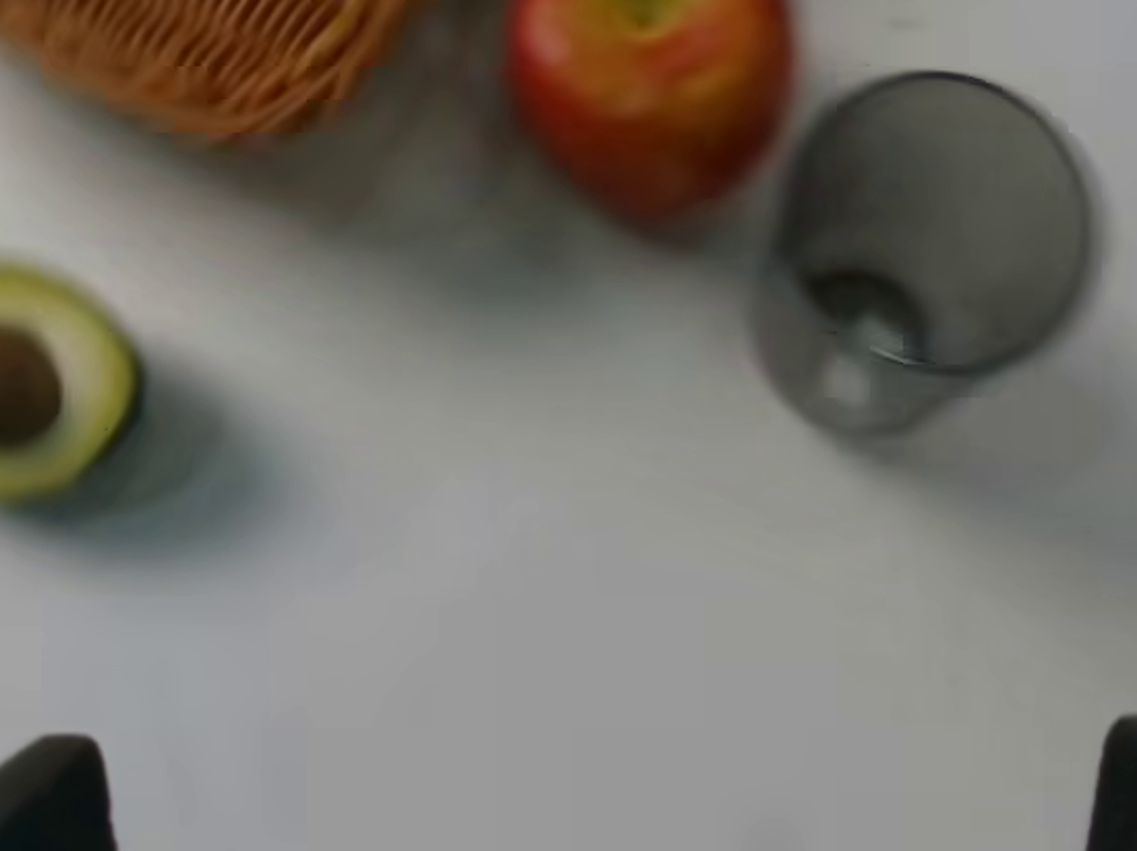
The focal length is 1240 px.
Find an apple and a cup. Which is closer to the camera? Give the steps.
Apple: pixel (649, 59), depth ≈ 31.5 cm
Cup: pixel (924, 245), depth ≈ 35.0 cm
Comparison: 31.5 < 35.0
Answer: apple
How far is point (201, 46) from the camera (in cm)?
36.8
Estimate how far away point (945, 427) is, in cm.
36.1
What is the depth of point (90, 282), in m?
0.373
